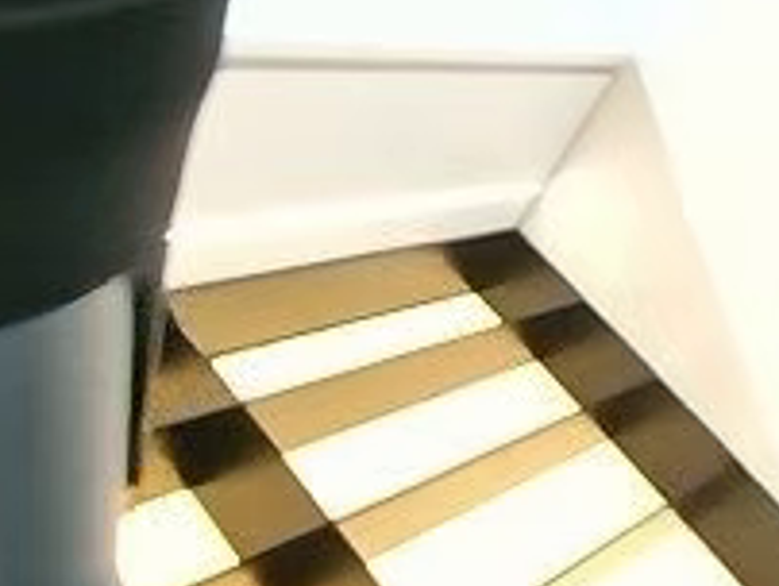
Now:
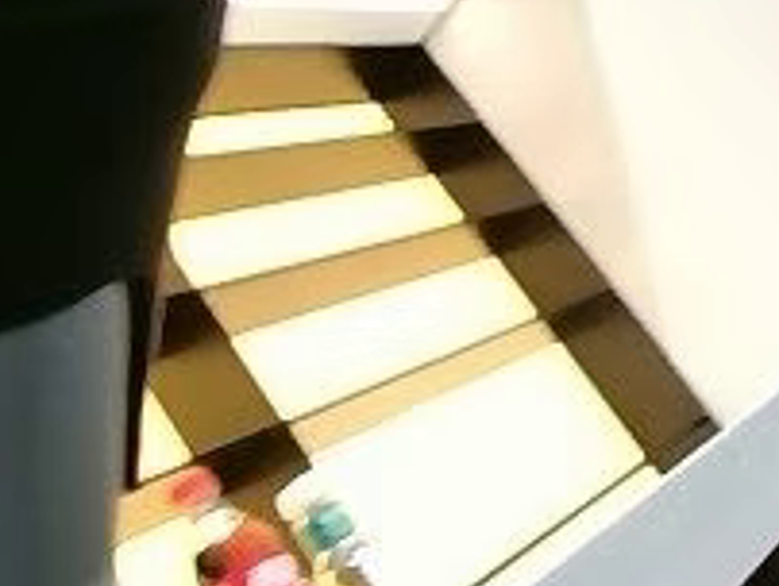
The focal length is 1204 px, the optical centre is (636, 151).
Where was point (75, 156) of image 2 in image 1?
on the gripper
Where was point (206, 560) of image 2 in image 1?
out of view
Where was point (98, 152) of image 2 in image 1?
on the gripper
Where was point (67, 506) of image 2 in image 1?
on the gripper
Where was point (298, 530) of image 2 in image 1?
out of view
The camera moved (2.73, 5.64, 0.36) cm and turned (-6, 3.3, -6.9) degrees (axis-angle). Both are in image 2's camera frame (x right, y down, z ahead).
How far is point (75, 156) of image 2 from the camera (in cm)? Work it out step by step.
Match in image 1: it moves with the camera, so can't triangulate
Depth ≈ 6.0 cm
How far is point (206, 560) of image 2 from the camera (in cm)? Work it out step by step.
Match in image 1: out of view, so can't triangulate
Depth ≈ 83.3 cm
